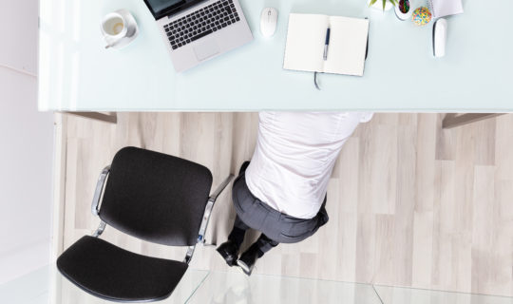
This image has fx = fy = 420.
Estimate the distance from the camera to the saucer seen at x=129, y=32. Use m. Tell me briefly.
Maybe 1.59 m.
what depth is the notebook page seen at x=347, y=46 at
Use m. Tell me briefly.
Estimated at 1.53 m.
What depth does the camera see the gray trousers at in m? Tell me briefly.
That's 1.74 m.
